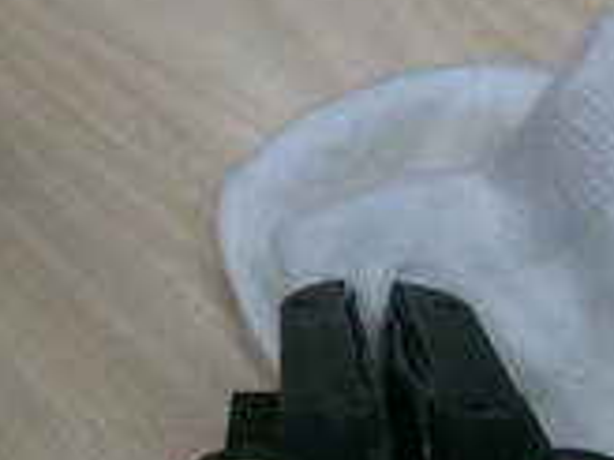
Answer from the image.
What is the distance between the camera and the spot at pixel <544, 416>? In mm, please.
approximately 94 mm
Depth to the spot at pixel <147, 387>, please. In mm, please.
approximately 124 mm
Is the spot at pixel <391, 278> in excess of 50 mm from the lens? (Y/N)
Y
Depth estimate for the spot at pixel <286, 158>, please. In mm, please.
approximately 120 mm
